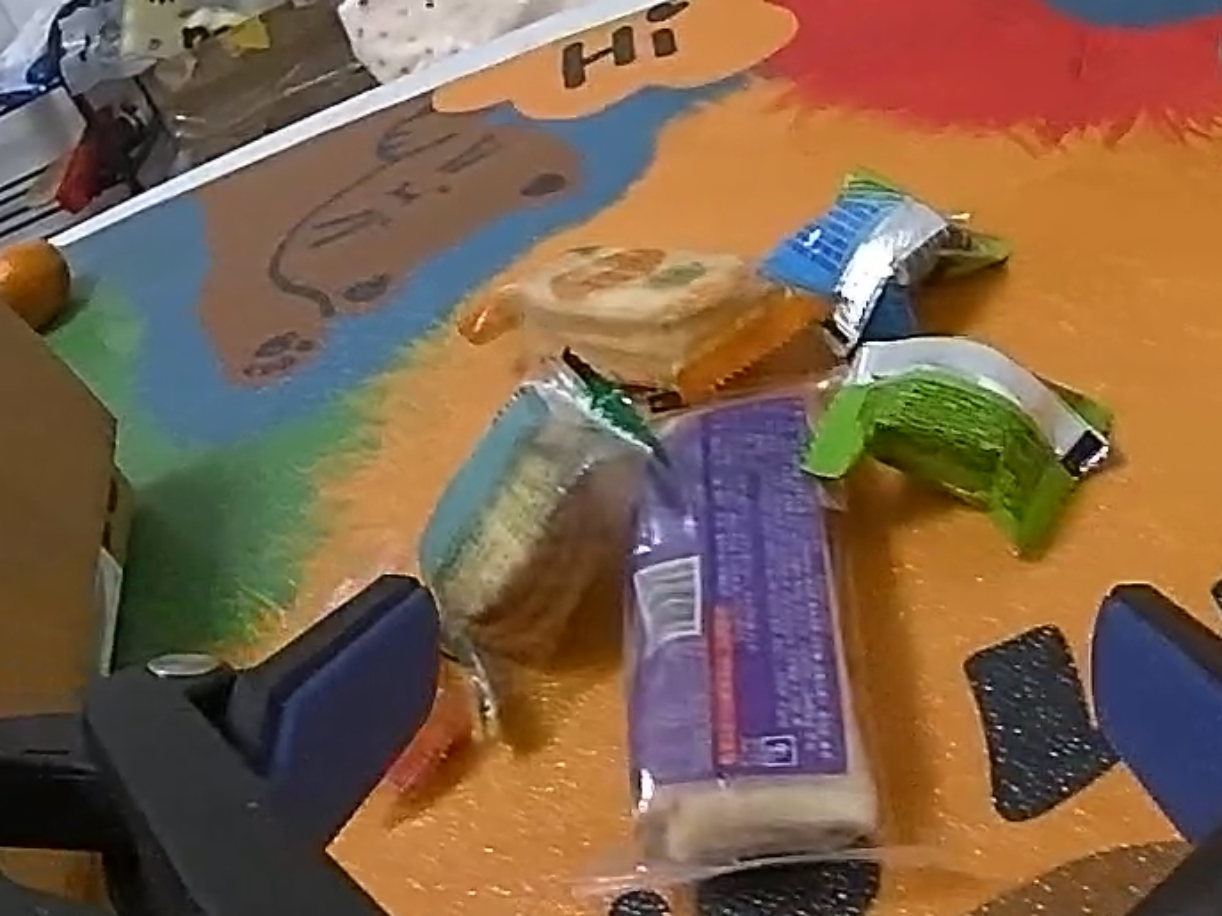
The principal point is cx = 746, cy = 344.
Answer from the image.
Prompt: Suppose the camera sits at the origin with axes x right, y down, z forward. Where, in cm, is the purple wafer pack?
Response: (-0.2, 6.6, 25.4)

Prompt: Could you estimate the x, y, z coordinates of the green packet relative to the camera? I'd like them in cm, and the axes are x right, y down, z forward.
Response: (4.3, 3.1, 27.6)

